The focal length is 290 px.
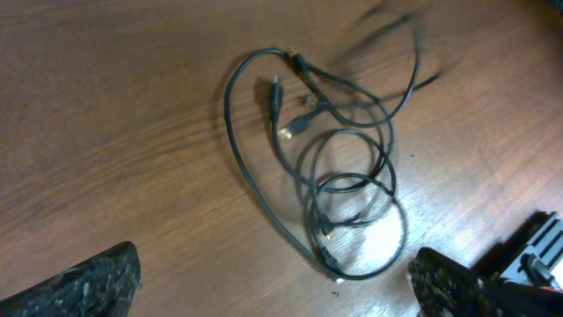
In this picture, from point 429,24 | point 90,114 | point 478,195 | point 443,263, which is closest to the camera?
point 443,263

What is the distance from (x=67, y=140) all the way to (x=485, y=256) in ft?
1.764

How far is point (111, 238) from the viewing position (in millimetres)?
258

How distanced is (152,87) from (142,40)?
53mm

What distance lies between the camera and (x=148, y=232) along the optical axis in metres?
0.269

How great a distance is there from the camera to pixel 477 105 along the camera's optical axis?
1.525 feet

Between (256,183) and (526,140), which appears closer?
(256,183)

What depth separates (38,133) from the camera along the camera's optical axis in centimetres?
25.4

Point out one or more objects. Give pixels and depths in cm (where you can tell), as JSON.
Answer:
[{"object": "cables", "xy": [353, 183]}, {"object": "silver-tipped plug", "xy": [288, 133], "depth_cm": 33.9}]

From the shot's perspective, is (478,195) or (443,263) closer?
(443,263)

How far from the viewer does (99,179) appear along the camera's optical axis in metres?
0.263

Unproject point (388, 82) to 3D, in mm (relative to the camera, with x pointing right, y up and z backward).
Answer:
(152, 110, -407)

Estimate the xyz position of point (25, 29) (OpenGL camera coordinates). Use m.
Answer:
(-0.241, 0.121, -0.265)

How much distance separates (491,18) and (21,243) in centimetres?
74.8

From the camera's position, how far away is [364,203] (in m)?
0.356

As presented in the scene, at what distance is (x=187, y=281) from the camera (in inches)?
10.73

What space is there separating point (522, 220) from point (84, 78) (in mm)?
628

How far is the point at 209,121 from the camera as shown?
1.014ft
